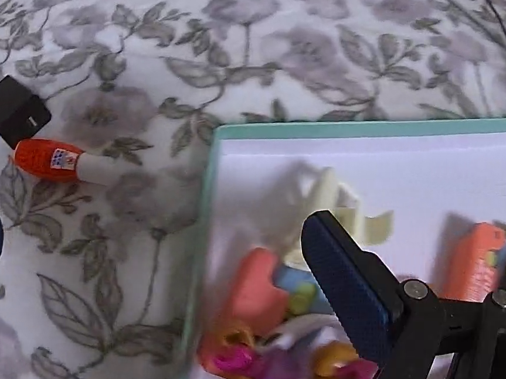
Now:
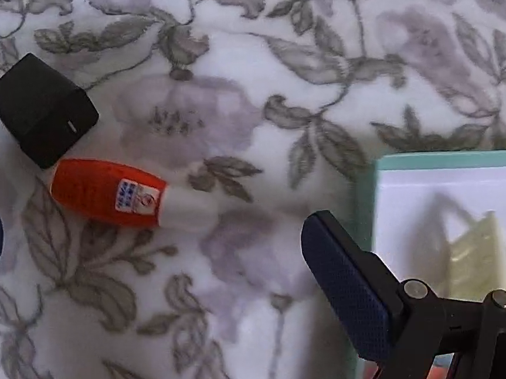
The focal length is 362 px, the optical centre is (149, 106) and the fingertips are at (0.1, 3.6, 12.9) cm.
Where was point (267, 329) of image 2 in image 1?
[148, 252]
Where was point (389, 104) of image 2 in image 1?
[257, 98]
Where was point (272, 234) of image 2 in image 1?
[155, 187]
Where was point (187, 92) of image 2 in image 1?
[109, 98]
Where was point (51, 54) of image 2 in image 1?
[25, 77]
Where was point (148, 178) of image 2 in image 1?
[72, 148]
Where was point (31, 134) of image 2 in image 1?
[4, 125]
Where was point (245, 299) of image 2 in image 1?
[133, 230]
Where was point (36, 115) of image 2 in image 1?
[7, 113]
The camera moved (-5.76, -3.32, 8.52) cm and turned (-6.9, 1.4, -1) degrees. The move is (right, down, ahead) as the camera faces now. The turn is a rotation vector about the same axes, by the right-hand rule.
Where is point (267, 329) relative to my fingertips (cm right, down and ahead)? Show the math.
Same point in image 1: (148, 252)
Lens distortion: too large to triangulate
Depth by eye: about 12.7 cm
Right of the camera: about 5.1 cm
Down from the camera: about 9.6 cm
From the fingertips = (right, down, depth) - fingertips = (5.1, 9.6, 12.7) - (0.1, 3.6, 12.9) = (5.0, 6.0, -0.2) cm
Between the fingers? no
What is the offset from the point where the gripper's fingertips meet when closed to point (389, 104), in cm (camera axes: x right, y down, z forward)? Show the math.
Same point in image 1: (257, 98)
Lens distortion: too large to triangulate
Depth by eye: about 16.6 cm
Right of the camera: about 13.1 cm
Down from the camera: about -0.1 cm
From the fingertips = (right, down, depth) - fingertips = (13.1, -0.1, 16.6) - (0.1, 3.6, 12.9) = (13.0, -3.7, 3.7) cm
Between the fingers? no
